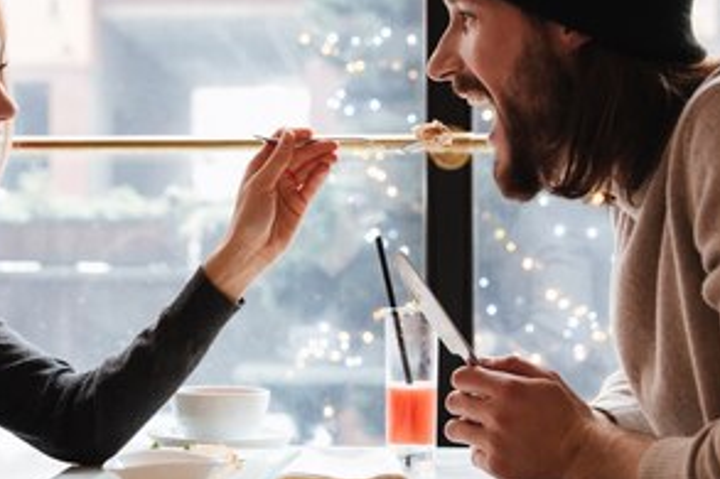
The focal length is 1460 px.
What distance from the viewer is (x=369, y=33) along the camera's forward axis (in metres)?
2.76

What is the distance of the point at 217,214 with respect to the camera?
2.77m

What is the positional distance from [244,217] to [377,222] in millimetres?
973

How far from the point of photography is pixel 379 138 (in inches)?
95.0

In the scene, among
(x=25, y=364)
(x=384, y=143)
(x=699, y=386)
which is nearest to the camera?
(x=699, y=386)

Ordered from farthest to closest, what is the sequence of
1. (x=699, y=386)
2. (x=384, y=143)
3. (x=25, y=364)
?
1. (x=384, y=143)
2. (x=25, y=364)
3. (x=699, y=386)

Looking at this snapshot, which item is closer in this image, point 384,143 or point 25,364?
point 25,364

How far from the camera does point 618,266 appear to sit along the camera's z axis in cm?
146

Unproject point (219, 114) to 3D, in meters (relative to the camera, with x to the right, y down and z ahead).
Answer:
(-0.27, -0.24, 2.77)

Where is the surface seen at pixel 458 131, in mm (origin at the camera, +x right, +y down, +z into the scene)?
(171, -189, 2548)

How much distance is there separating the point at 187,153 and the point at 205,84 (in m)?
0.16

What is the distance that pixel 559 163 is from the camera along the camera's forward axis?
1.56 metres

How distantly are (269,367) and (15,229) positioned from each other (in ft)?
1.82

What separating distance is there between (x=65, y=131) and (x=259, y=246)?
1.10 m

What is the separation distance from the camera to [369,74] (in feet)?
9.02

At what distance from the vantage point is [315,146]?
186 centimetres

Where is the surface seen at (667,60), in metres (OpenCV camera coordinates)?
(0.31, -0.18, 1.48)

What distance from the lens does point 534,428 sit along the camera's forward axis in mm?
1347

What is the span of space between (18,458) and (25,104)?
682 mm

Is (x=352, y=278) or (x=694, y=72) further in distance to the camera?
(x=352, y=278)

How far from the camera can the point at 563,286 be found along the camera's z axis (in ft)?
8.93

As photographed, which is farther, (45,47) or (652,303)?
(45,47)

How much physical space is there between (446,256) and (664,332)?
1.33m
